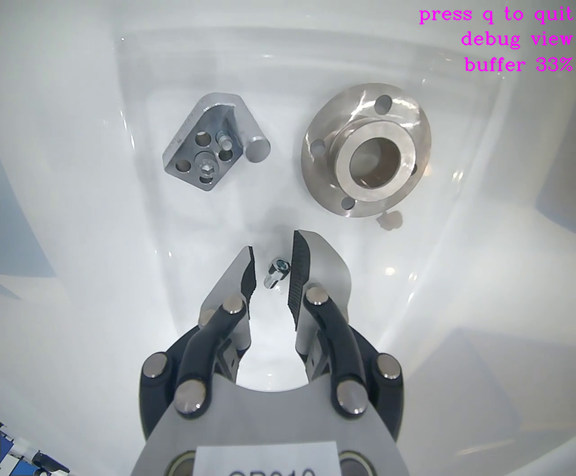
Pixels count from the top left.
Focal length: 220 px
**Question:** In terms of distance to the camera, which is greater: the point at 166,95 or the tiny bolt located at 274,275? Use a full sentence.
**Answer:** Between the point at 166,95 and the tiny bolt located at 274,275, the more distant from the lens is the tiny bolt located at 274,275.

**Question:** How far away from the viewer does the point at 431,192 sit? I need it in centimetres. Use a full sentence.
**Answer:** The distance between the lens and the point at 431,192 is 11.3 centimeters.

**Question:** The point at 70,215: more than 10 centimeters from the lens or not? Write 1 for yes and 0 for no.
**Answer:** 1

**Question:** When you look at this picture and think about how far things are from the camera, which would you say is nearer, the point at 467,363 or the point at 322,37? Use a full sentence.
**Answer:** Checking the point at 467,363 against the point at 322,37, the one with less depth is the point at 322,37.

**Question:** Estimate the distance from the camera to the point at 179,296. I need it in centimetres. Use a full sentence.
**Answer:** As far as I can tell, the point at 179,296 is 16.3 centimeters from the camera.

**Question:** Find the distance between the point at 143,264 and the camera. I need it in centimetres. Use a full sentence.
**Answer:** The picture puts the point at 143,264 at a depth of 15.0 centimeters.

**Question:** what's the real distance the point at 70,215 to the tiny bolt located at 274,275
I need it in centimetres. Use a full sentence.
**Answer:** The segment joining the point at 70,215 and the tiny bolt located at 274,275 has a length of 13.6 centimeters.

